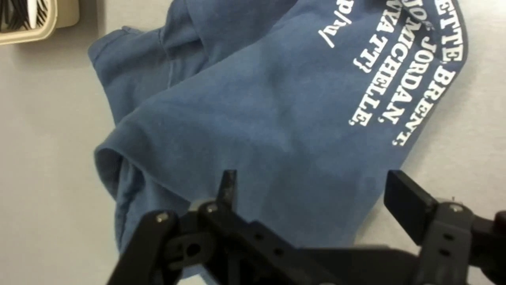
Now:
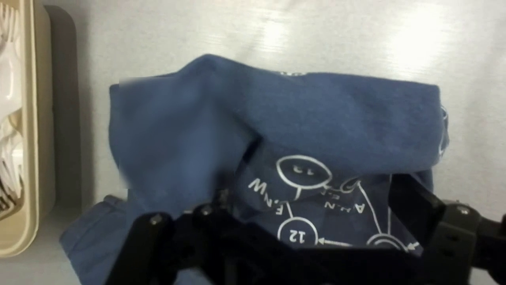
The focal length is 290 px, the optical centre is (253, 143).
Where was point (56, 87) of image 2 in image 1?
out of view
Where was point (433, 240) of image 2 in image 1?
on the gripper
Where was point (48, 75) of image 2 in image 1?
out of view
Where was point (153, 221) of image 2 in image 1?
on the gripper
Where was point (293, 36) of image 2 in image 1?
out of view
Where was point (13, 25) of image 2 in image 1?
out of view
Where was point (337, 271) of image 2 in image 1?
on the gripper
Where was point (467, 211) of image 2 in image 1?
on the gripper
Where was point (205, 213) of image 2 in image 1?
on the gripper
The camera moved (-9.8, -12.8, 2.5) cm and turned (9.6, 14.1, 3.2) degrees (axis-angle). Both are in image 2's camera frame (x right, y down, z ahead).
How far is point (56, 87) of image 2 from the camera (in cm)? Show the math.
Same point in image 1: out of view, so can't triangulate
Estimated depth: about 25.8 cm
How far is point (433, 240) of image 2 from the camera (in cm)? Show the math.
Same point in image 1: it moves with the camera, so can't triangulate
Estimated depth: about 9.0 cm
